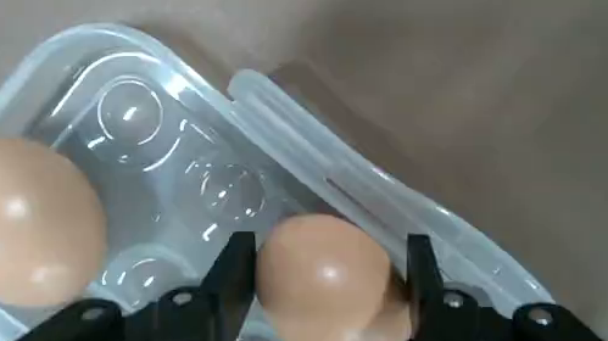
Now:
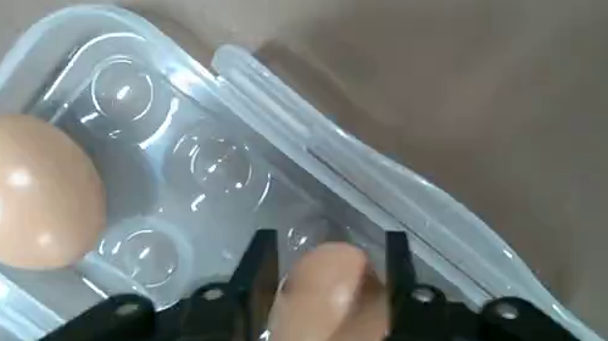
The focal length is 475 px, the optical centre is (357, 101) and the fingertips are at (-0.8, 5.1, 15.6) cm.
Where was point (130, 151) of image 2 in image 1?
[137, 177]
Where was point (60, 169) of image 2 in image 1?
[59, 195]
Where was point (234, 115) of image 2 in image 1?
[248, 139]
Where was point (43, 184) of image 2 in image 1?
[39, 212]
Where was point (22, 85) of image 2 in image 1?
[24, 108]
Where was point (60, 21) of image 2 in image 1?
[64, 41]
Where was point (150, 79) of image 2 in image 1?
[159, 100]
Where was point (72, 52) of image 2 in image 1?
[77, 73]
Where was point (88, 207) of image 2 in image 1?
[87, 235]
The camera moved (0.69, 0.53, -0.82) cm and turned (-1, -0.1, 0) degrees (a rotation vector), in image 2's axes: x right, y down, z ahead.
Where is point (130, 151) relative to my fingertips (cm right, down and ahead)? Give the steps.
In image 1: (137, 177)
Lens distortion: small
Corrected for the turn = (137, 177) rotated by (1, 0.1, 0) degrees = (139, 168)
Shift in y = 168 - 151 = 17 px
Pixels from centre = 168 - 101 = 67 px
Depth = (focal length * move down - pixels from centre * move ahead) / shift = (475 * 0.53 - 67 * (-0.82)) / 17 = (251.75 - (-54.94)) / 17 = 306.69 / 17 = 18.0 cm
Right of the camera = (x - centre x) * depth / focal length = (130 - 357) * 18.0 / 475 = -8.6 cm
Down from the camera = (y - centre y) * depth / focal length = (151 - 101) * 18.0 / 475 = 1.9 cm
From the fingertips = (right, down, depth) - fingertips = (-8.6, 1.9, 18.0) - (-0.8, 5.1, 15.6) = (-7.8, -3.2, 2.4) cm
Between the fingers? no
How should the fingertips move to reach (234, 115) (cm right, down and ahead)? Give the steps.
In image 1: (248, 139)
Lens distortion: small
Corrected for the turn = (248, 139) rotated by (1, 0.1, 0) degrees = (249, 131)
Shift in y = 131 - 115 = 16 px
Pixels from centre = 131 - 101 = 30 px
Depth = (focal length * move down - pixels from centre * move ahead) / shift = (475 * 0.53 - 30 * (-0.82)) / 16 = (251.75 - (-24.6)) / 16 = 276.35 / 16 = 17.3 cm
Right of the camera = (x - centre x) * depth / focal length = (234 - 357) * 17.3 / 475 = -4.5 cm
Down from the camera = (y - centre y) * depth / focal length = (115 - 101) * 17.3 / 475 = 0.5 cm
From the fingertips = (right, down, depth) - fingertips = (-4.5, 0.5, 17.3) - (-0.8, 5.1, 15.6) = (-3.7, -4.6, 1.7) cm
Between the fingers? no
